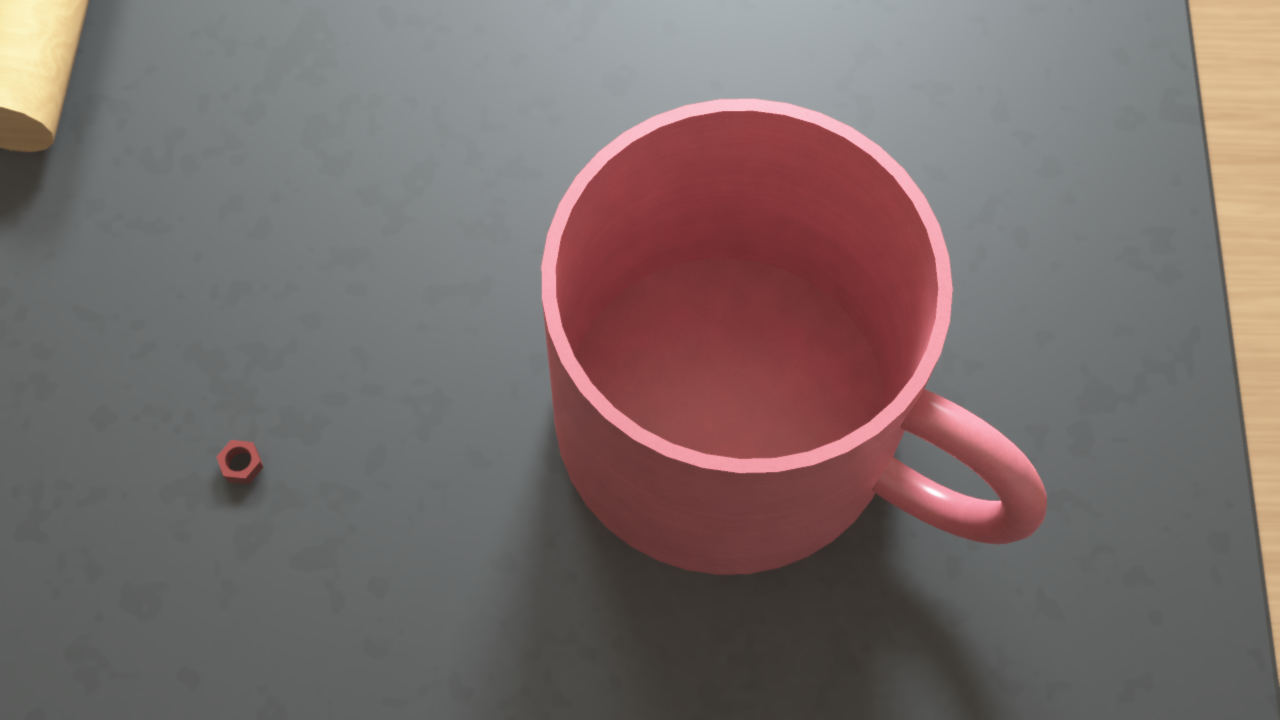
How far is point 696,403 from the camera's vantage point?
1.435ft

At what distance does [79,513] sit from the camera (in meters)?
0.43

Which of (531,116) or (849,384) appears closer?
(849,384)

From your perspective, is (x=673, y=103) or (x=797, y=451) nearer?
(x=797, y=451)

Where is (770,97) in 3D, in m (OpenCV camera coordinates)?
(0.036, -0.073, 0.476)

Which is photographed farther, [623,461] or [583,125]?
[583,125]

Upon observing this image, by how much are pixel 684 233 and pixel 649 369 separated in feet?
0.12

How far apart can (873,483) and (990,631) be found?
0.166 ft

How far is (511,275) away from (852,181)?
4.15 inches

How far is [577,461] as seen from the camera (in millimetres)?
408

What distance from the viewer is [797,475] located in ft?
1.17

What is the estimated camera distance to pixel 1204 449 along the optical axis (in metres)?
0.44

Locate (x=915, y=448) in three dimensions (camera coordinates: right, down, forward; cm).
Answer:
(7.1, 2.3, 43.8)

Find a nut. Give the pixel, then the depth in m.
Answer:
(232, 452), 0.432 m

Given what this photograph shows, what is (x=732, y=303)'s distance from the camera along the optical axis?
0.45m

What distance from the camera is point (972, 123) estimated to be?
1.554ft

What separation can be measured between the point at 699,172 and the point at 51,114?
178 mm

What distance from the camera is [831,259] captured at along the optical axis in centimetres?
43.1
